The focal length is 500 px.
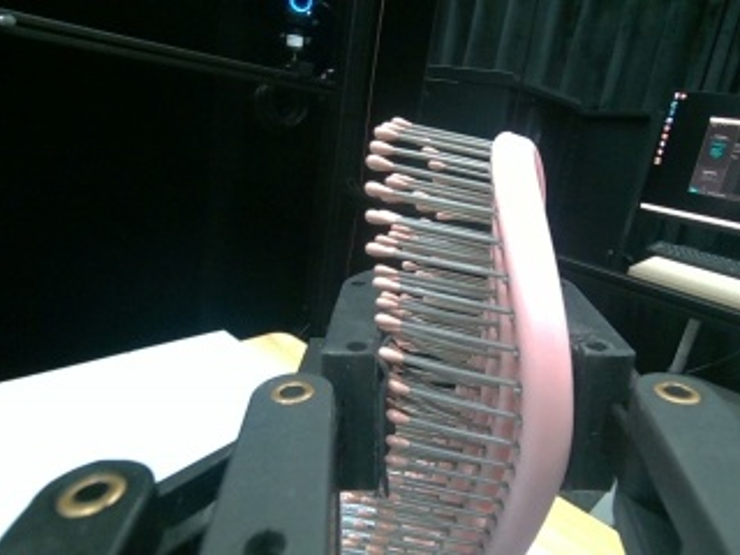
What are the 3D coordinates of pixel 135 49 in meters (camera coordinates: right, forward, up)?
(-0.482, 1.077, 0.472)

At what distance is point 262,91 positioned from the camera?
1.358 m

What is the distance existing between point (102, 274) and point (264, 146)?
20.56 inches

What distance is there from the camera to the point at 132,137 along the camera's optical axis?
1.185 m

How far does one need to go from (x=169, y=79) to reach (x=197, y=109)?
9.1cm

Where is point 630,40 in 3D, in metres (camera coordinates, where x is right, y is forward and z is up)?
(0.933, 1.721, 0.851)

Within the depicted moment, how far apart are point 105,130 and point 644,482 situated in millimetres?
1284

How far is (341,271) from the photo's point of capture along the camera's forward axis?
1612 mm

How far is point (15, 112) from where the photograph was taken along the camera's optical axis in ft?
3.365

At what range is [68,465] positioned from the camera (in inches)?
17.11

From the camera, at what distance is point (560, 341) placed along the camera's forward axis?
7.1 centimetres

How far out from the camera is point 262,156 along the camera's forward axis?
55.83 inches

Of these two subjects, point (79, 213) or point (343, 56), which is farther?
point (343, 56)

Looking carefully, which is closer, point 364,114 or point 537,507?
point 537,507

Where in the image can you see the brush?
[521,336]

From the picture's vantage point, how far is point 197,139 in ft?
4.221

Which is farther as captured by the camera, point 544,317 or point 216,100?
point 216,100

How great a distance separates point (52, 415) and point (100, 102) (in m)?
0.846
